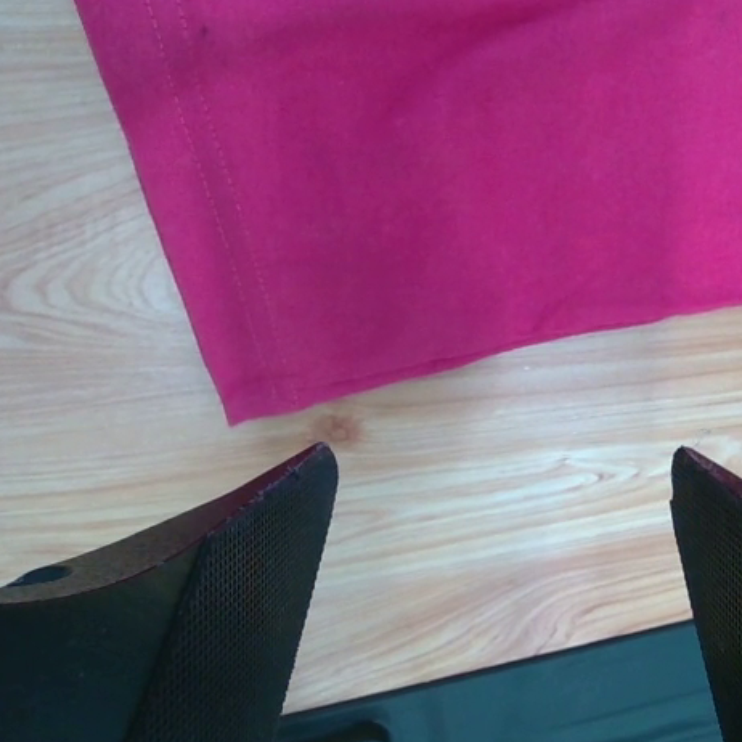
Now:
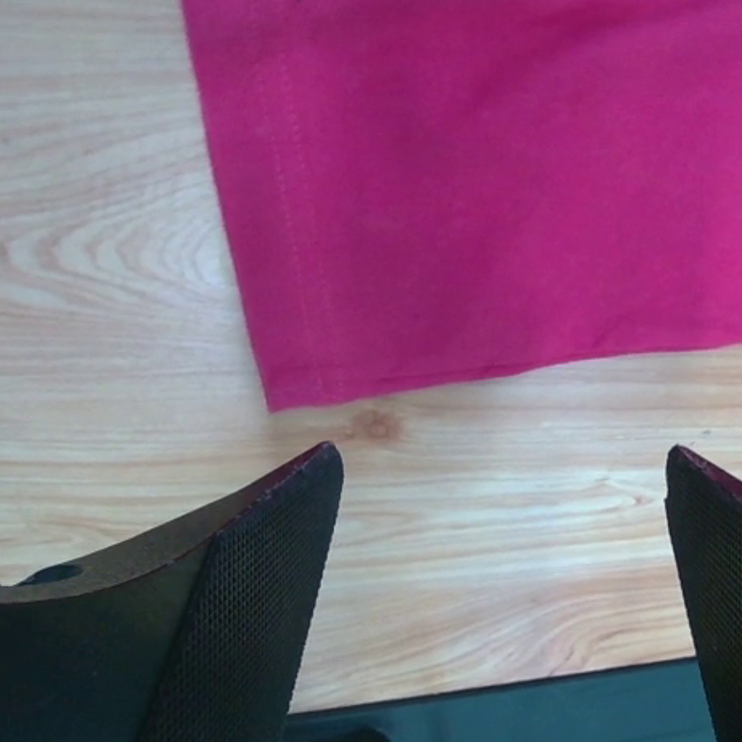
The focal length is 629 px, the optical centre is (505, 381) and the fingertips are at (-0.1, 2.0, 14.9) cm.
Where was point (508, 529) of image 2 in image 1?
[477, 516]
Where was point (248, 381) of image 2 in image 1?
[208, 399]
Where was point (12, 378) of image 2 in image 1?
out of view
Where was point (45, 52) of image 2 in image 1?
out of view
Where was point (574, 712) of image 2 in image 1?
[564, 687]
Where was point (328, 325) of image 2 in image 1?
[276, 337]
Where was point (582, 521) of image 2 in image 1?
[548, 501]
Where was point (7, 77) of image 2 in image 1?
out of view
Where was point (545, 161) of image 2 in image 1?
[463, 160]
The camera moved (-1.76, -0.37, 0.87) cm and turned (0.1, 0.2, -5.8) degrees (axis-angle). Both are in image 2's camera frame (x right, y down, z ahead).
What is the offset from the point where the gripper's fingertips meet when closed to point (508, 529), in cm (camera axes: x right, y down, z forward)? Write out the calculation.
Match in image 1: (477, 516)
Lens distortion: small
Without the rotation = (477, 516) rotated by (-0.1, -0.2, 5.8) degrees = (461, 514)
Disparity in x = 461 − 508 = -47 px
Pixels from centre = 461 − 505 = -44 px
Depth = (focal length × move right − pixels from centre × move ahead) ÷ disparity = (629 × (-1.76) − (-44) × 0.87) ÷ (-47) = (-1107.04 − (-38.28)) ÷ (-47) = -1068.76 ÷ (-47) = 22.7 cm
Right of the camera = (x − centre x) × depth ÷ focal length = (508 − 505) × 22.7 ÷ 629 = 0.1 cm
Down from the camera = (y − centre y) × depth ÷ focal length = (529 − 381) × 22.7 ÷ 629 = 5.3 cm
From the fingertips = (right, down, depth) − fingertips = (0.1, 5.3, 22.7) − (-0.1, 2.0, 14.9) = (0.2, 3.3, 7.8) cm
Between the fingers? no
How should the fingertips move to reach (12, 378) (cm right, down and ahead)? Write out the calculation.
Match in image 1: out of view, so can't triangulate
Depth ≈ 16.9 cm
Right of the camera ≈ -13.5 cm
Down from the camera ≈ -0.1 cm
From the fingertips = (right, down, depth) − fingertips = (-13.5, -0.1, 16.9) − (-0.1, 2.0, 14.9) = (-13.4, -2.1, 2.0) cm
Between the fingers? no
